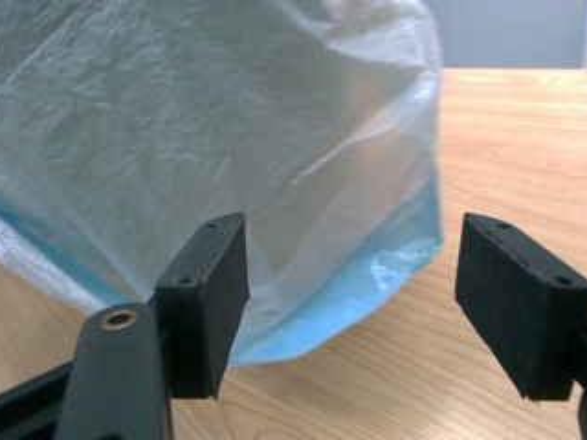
Camera distance of the spot at pixel (551, 24), in centimetres? No need to be exact. About 147 cm
Camera distance of the spot at pixel (13, 288), in centimetres? No need to be exact. About 35 cm
Camera distance of the spot at pixel (452, 39), in centimetres? No need to be exact. About 173 cm
